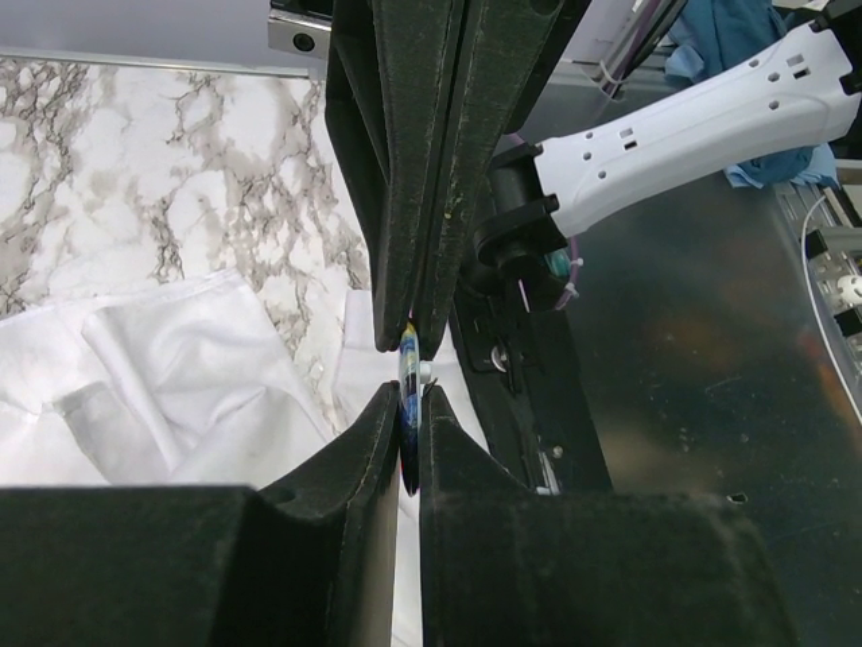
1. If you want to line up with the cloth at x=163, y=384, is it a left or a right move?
Left
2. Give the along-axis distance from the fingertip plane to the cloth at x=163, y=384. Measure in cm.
13.7 cm
